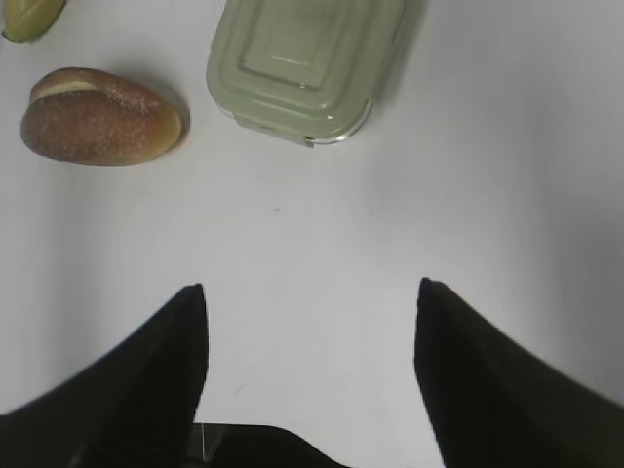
Operator: The lunch box seen at (303, 63) — how far ahead of the fingertips along the approach axis (centimeters)?
Robot: 16.9
Operator: The bread seen at (98, 117) — how far ahead of the fingertips along the approach axis (centimeters)?
Robot: 20.2
Operator: Is the bread seen at (98, 117) left or right of the gripper, and by how much (centimeters)?
Robot: 12.7 to the left
Operator: How much up-down offset separates the lunch box seen at (303, 63) from the TCP's approach line in the tool frame (centimeters)?
Robot: 4.1 up
